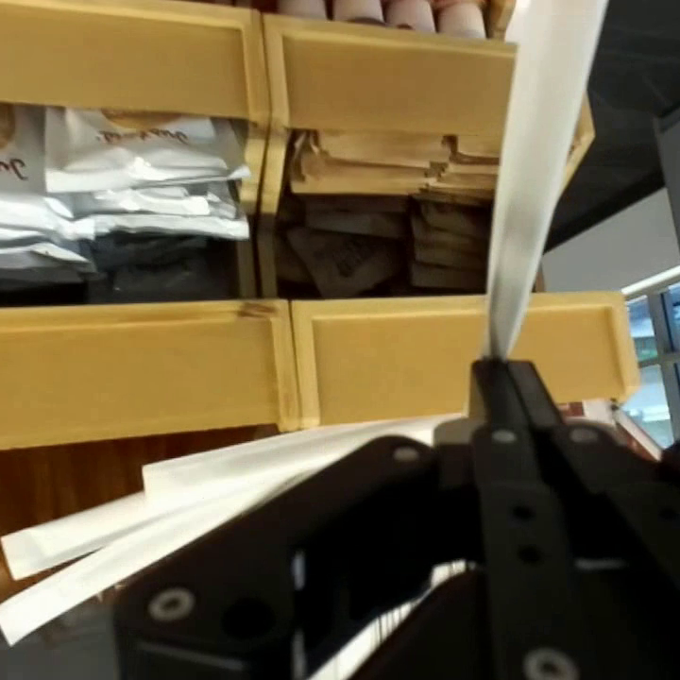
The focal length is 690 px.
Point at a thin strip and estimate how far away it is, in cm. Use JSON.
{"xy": [561, 31], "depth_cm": 12.8}
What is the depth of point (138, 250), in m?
0.324
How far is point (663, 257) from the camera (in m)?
3.749
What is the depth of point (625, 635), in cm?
8.4
